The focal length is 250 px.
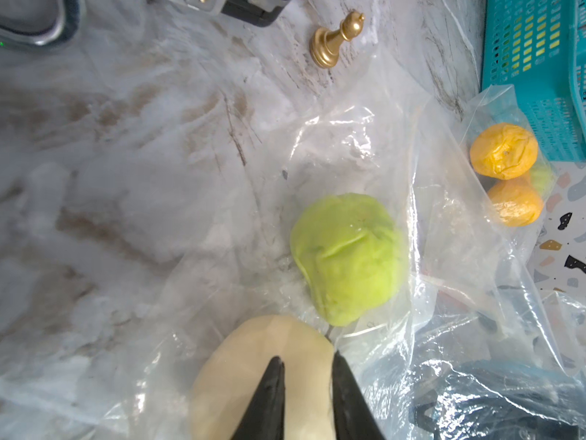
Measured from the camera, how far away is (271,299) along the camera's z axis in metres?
0.168

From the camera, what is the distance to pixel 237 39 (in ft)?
0.515

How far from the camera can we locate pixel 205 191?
14.6cm

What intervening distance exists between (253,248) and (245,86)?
0.095 metres

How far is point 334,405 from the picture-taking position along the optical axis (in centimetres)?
7.7

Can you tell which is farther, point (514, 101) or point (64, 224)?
point (514, 101)

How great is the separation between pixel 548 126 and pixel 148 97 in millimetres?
530

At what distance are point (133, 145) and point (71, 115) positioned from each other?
23 mm

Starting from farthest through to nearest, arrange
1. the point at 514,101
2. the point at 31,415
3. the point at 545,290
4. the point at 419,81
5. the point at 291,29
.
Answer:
the point at 545,290, the point at 514,101, the point at 419,81, the point at 291,29, the point at 31,415

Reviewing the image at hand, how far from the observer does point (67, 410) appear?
0.113 m

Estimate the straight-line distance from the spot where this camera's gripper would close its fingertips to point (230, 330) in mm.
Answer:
75

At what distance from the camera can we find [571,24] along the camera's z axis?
27.0cm

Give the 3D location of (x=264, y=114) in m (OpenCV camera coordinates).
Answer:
(-0.018, -0.064, 0.167)

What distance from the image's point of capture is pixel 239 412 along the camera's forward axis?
0.096 meters

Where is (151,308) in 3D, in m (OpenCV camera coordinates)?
(-0.072, 0.043, 0.131)

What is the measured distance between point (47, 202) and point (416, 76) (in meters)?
0.321

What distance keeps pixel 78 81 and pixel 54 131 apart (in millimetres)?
23

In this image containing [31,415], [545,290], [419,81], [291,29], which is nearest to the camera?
[31,415]

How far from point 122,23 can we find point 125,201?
3.10 inches

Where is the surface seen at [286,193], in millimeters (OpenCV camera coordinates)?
(-4, -17, 175)

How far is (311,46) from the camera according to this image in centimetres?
18.7

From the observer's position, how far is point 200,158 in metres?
0.145

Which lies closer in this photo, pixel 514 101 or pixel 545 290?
pixel 514 101

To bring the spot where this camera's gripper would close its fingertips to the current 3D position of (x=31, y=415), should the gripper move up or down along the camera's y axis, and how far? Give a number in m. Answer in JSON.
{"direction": "down", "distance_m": 0.022}

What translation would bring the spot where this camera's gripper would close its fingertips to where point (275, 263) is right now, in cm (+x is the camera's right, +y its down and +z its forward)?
(-1.9, -2.5, 7.7)

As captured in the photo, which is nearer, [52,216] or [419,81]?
[52,216]

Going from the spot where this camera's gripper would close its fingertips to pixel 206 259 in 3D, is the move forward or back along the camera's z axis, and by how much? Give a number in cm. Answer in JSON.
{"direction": "forward", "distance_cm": 5.2}
